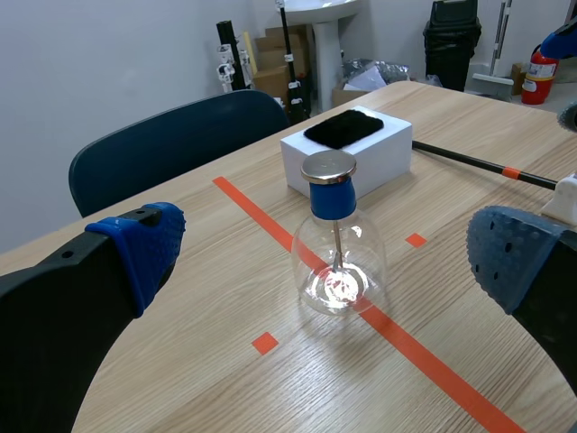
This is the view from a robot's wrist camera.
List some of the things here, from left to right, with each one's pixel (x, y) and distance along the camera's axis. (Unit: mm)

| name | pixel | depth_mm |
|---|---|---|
| dark blue chair | [130, 161] | 630 |
| cardboard box | [271, 50] | 2334 |
| cardboard box | [274, 82] | 2291 |
| cardboard box | [300, 31] | 2343 |
| clear glass bottle | [339, 261] | 314 |
| cardboard box | [340, 96] | 2216 |
| white box | [384, 155] | 492 |
| black trash bin | [452, 34] | 2057 |
| white dustpan | [499, 87] | 2311 |
| cardboard box | [517, 76] | 2196 |
| red fire extinguisher | [537, 85] | 2124 |

